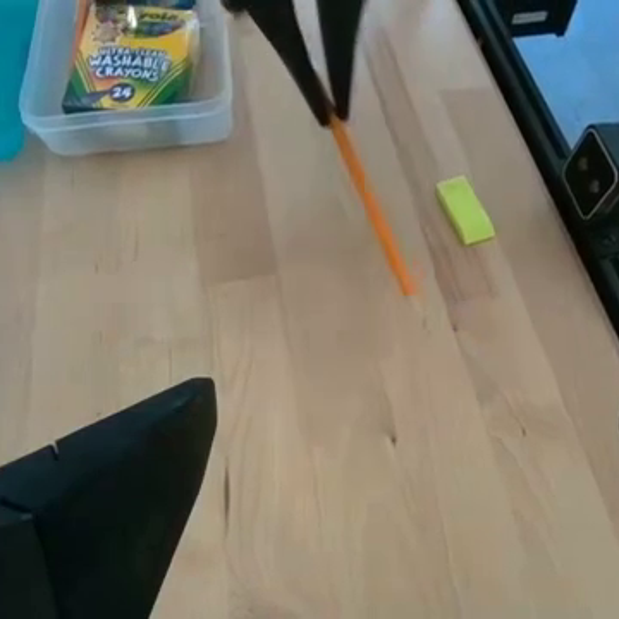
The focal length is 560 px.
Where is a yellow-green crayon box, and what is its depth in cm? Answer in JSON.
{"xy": [136, 52], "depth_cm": 37.1}
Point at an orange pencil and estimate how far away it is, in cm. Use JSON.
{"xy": [382, 229], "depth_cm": 35.3}
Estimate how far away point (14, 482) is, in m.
0.07
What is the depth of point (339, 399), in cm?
30.1
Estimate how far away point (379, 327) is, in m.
0.32
